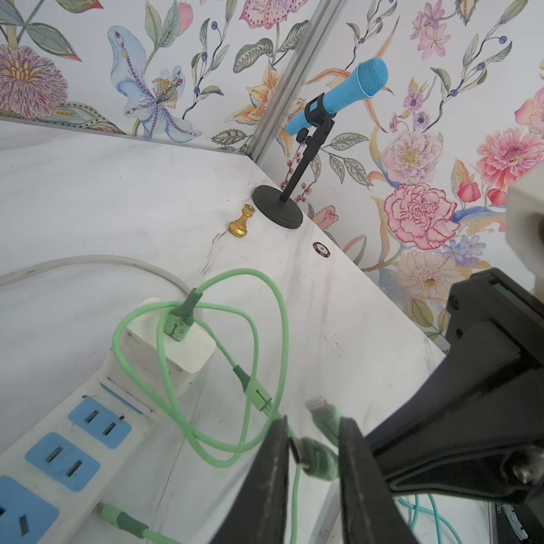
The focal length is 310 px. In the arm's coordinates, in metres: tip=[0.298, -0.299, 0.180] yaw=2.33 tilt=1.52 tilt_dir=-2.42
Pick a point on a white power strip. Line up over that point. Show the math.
White power strip: at (31, 497)
Spot straight below the gripper: below the image
Gap right in the image ≈ -0.074 m
Gap up in the image ≈ 0.018 m
Image right, in the arm's axes = (cos(yaw), sin(yaw)) = (cos(2.33), sin(2.33)) = (-0.688, 0.725)
Image up, in the arm's axes = (-sin(yaw), cos(yaw)) = (-0.725, -0.688)
Move = gap right * image right + gap up * image up = -0.074 * (-0.688, 0.725) + 0.018 * (-0.725, -0.688) = (0.038, -0.066) m
Target = tip + move = (0.298, -0.299) + (0.038, -0.066) = (0.336, -0.365) m
Distance to move = sqrt(0.038^2 + (-0.066)^2) = 0.076 m
Lined up before moving (within 0.02 m)? 0.076 >= 0.02, so no
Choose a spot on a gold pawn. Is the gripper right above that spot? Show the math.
Gold pawn: at (237, 225)
Spot straight below the gripper: below the image
Gap right in the image ≈ -0.045 m
Gap up in the image ≈ 0.374 m
Image right, in the arm's axes = (cos(yaw), sin(yaw)) = (cos(2.33), sin(2.33)) = (-0.688, 0.725)
Image up, in the arm's axes = (-sin(yaw), cos(yaw)) = (-0.725, -0.688)
Move = gap right * image right + gap up * image up = -0.045 * (-0.688, 0.725) + 0.374 * (-0.725, -0.688) = (-0.240, -0.290) m
Target = tip + move = (0.298, -0.299) + (-0.240, -0.290) = (0.058, -0.589) m
Distance to move = sqrt((-0.240)^2 + (-0.290)^2) = 0.376 m
Lined up (within 0.02 m)? 0.376 >= 0.02, so no
